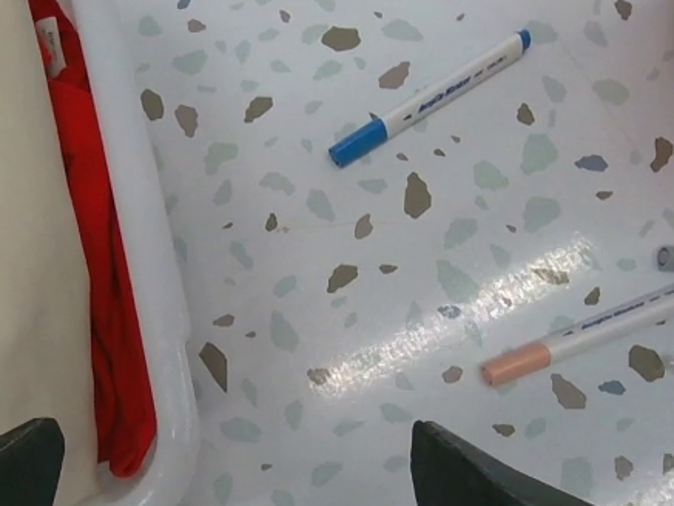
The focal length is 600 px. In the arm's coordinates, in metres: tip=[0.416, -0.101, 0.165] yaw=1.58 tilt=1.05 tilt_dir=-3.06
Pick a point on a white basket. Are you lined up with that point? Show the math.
White basket: at (168, 346)
Going straight down, the gripper lands at: (286, 444)
Offset right in the picture ≈ -0.032 m
Offset up in the picture ≈ 0.031 m
Picture right, in the arm's axes = (cos(yaw), sin(yaw)) = (cos(1.58), sin(1.58)) = (-0.009, 1.000)
Picture up, in the arm's axes = (-sin(yaw), cos(yaw)) = (-1.000, -0.009)
Move = offset right × picture right + offset up × picture up = -0.032 × (-0.009, 1.000) + 0.031 × (-1.000, -0.009) = (-0.031, -0.032) m
New position = tip + move = (0.416, -0.101) + (-0.031, -0.032) = (0.385, -0.133) m
Distance to move = √((-0.031)² + (-0.032)²) = 0.045 m
Lined up (within 0.02 m)? 0.045 ≥ 0.02, so no
